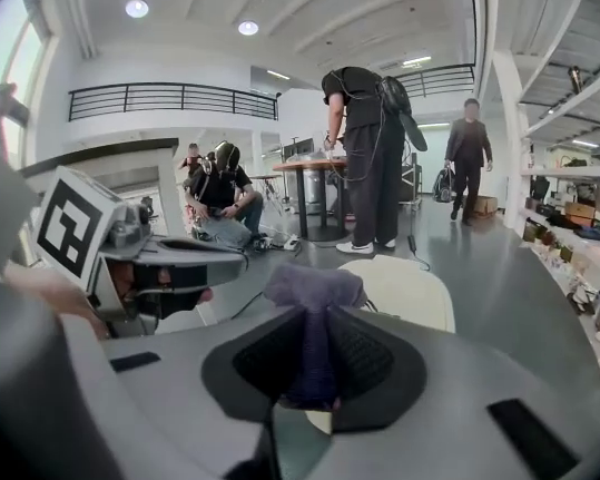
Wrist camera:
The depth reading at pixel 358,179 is 41.3 inches.
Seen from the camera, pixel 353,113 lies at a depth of 35.1 inches.
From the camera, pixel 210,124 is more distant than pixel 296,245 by 93.1 inches.
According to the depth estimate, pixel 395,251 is 49.2 inches from the camera.
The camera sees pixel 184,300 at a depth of 6.7 inches.
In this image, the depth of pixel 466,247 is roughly 42.4 inches.
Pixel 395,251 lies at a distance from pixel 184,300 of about 55.7 inches.
